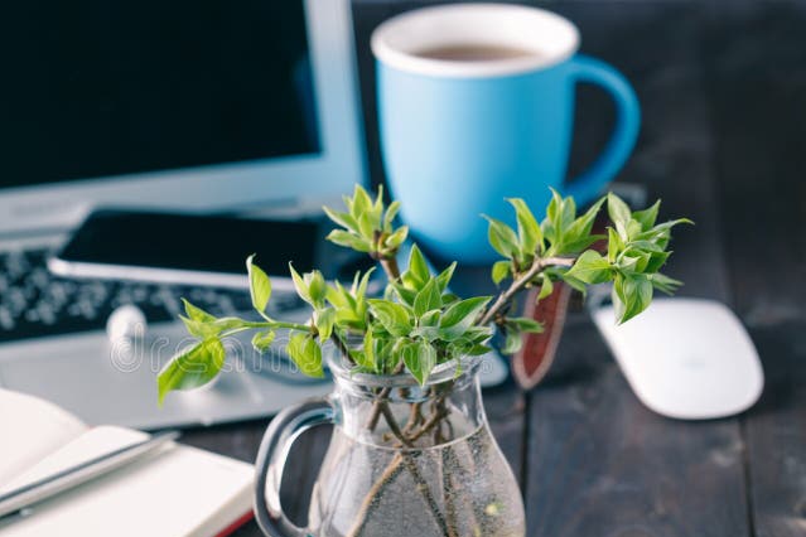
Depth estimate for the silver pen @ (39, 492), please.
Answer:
approximately 69.6 centimetres
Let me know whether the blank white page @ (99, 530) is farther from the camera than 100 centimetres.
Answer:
no
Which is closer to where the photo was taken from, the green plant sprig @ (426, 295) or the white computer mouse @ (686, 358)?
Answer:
the green plant sprig
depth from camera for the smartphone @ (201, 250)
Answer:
approximately 83.4 centimetres
